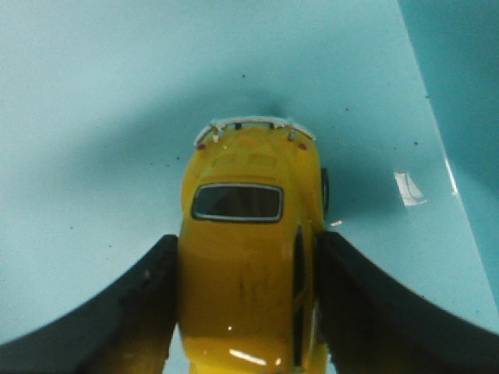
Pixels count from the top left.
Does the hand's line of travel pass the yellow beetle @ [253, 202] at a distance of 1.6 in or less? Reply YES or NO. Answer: YES.
